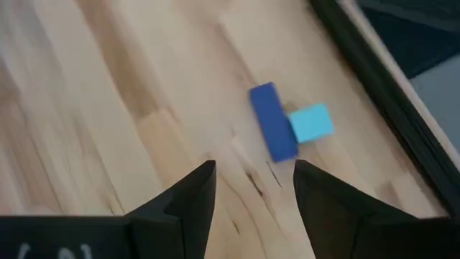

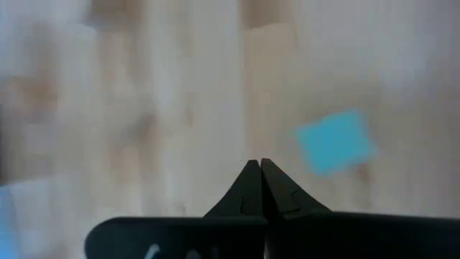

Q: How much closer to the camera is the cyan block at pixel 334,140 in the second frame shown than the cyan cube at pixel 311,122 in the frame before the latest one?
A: 6.9 centimeters
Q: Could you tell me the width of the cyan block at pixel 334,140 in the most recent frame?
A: 4.3 centimeters
